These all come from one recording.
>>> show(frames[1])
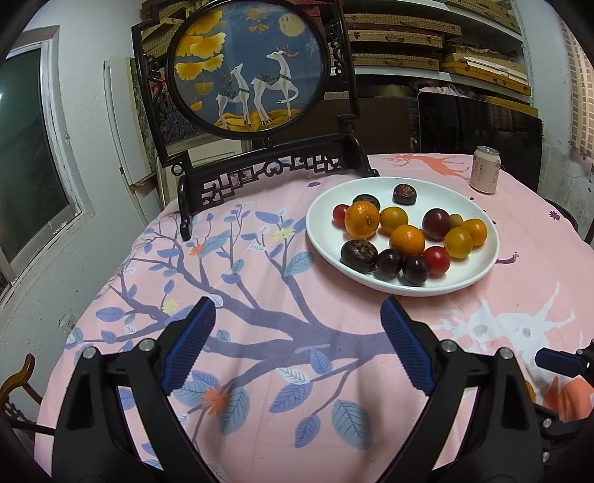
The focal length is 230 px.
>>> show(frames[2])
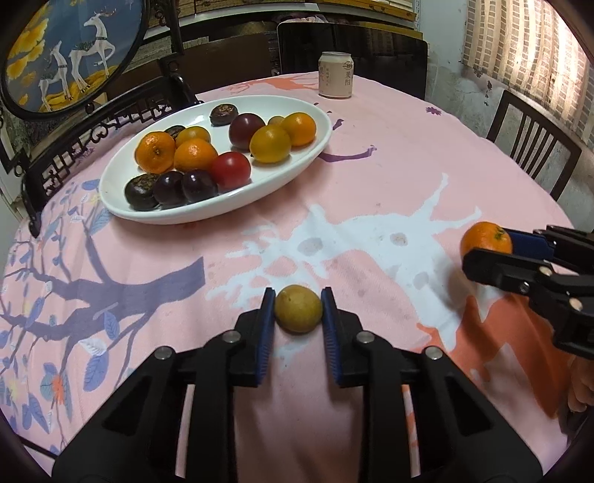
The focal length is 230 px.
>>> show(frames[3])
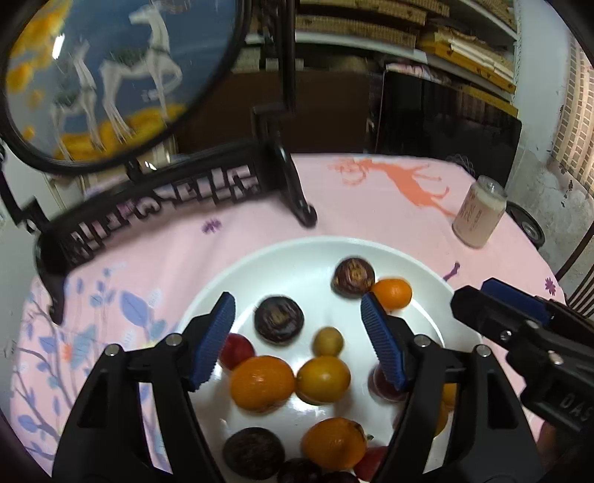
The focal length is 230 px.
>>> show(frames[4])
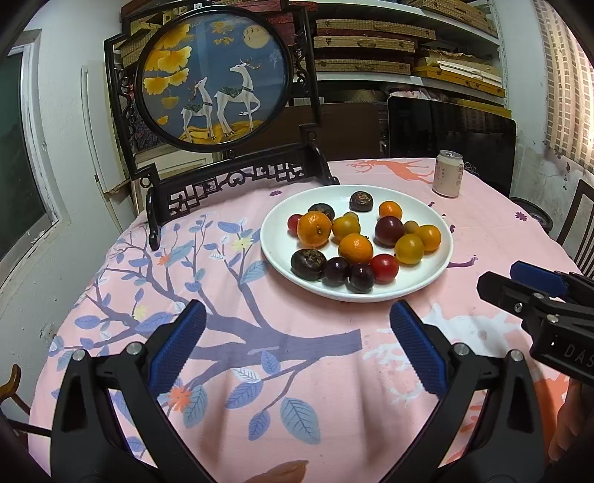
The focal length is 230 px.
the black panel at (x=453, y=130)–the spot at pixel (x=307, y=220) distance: 123.9 cm
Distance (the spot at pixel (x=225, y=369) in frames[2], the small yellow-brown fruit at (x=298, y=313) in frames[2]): 4.9 cm
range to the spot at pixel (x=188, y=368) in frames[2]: 6.4 cm
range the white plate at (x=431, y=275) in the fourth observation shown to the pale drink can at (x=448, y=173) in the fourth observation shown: 29.4 cm
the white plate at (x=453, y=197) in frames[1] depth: 29.7 cm
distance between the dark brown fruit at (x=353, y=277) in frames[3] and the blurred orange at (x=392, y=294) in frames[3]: 4.0 cm
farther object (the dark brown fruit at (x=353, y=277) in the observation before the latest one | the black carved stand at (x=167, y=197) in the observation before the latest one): the black carved stand
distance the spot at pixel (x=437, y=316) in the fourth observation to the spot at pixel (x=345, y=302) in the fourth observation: 10.2 cm
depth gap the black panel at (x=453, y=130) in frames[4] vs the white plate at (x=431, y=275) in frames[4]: 75.6 cm
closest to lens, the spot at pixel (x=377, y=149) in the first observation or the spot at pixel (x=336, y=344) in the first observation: the spot at pixel (x=336, y=344) in the first observation
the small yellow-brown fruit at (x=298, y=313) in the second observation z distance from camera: 10.4 cm
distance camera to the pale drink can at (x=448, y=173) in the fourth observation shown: 37.6 cm
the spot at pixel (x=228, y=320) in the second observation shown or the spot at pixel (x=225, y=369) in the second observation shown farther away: the spot at pixel (x=228, y=320) in the second observation shown
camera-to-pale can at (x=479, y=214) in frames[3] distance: 23.3 cm
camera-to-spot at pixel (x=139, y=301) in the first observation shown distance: 24.6 cm
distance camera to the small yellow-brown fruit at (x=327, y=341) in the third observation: 15.9 cm
